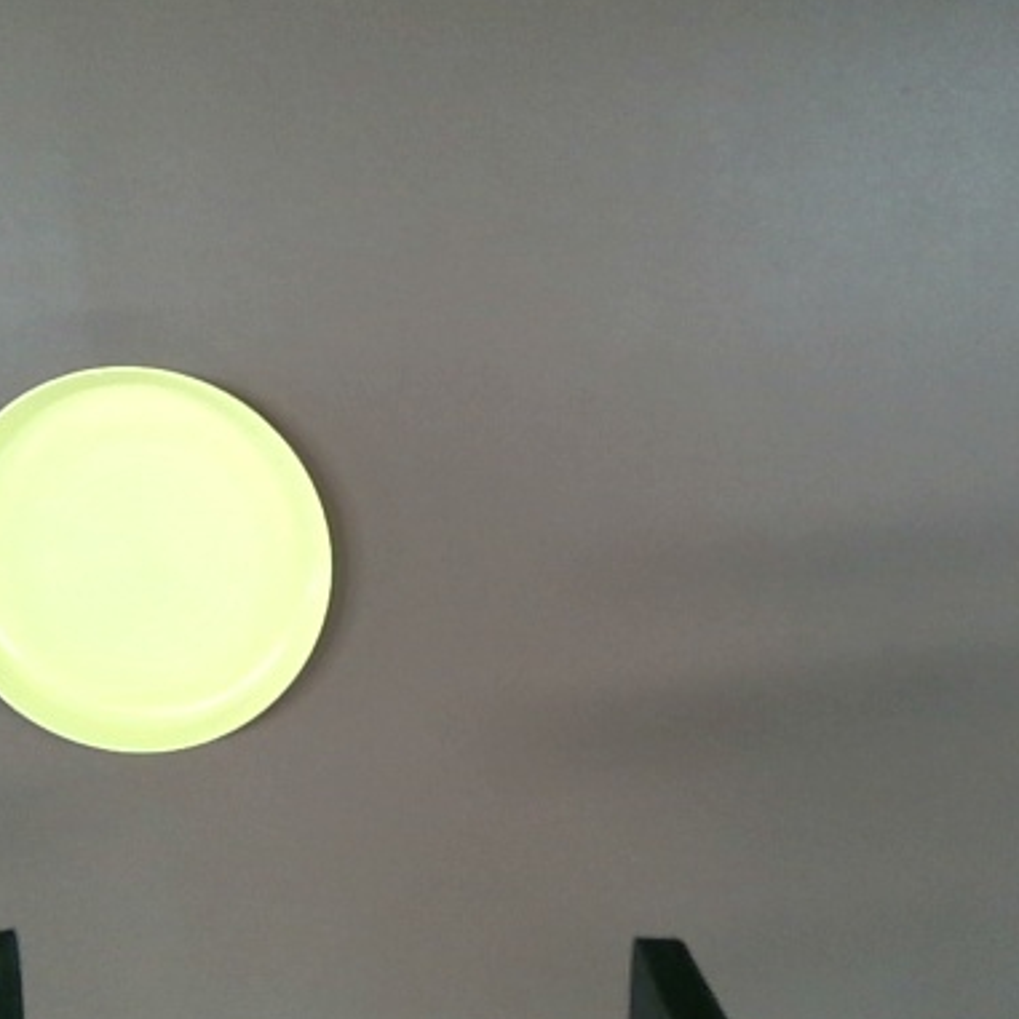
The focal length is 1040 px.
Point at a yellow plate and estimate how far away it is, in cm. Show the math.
Location: (135, 554)
Edges: (133, 367), (133, 750)
Span in pixels = 750 − 367 = 383 px
True span ≈ 18.6 cm
Distance from the camera = focal length × true span / span in pixels = 1040 × 18.6 / 383 = 50.5 cm
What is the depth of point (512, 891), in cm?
54.6
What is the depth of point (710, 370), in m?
0.495
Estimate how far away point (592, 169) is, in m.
0.476
